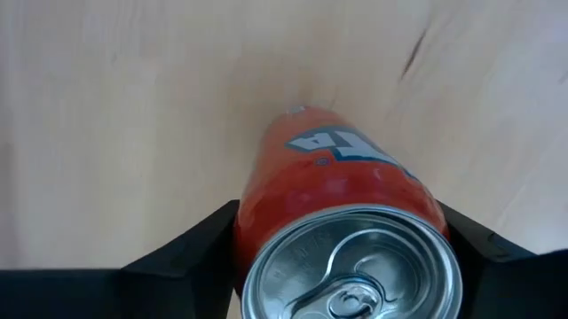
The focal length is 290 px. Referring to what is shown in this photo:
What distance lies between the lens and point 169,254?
6.5 centimetres

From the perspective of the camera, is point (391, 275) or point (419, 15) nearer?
point (391, 275)

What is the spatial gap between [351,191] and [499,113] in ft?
0.52

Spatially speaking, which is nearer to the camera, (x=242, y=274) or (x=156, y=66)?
(x=242, y=274)

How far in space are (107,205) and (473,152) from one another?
0.25 m

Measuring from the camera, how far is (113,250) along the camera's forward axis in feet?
0.71

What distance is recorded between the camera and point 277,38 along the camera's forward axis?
162 mm

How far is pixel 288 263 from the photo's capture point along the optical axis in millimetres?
71

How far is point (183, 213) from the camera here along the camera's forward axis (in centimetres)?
20.3

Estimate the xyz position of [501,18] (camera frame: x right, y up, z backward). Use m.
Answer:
(0.117, 0.079, -0.155)

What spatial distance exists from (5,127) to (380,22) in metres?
0.24

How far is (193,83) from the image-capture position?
172mm

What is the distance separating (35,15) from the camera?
0.16 m

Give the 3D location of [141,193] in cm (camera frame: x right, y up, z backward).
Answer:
(-10.1, -2.1, -19.9)

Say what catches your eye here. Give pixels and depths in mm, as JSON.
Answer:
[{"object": "red can", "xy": [342, 217], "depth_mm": 68}]

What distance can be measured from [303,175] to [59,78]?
7.17 inches

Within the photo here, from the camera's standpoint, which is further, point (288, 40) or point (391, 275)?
point (288, 40)

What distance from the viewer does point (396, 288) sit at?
0.248 feet
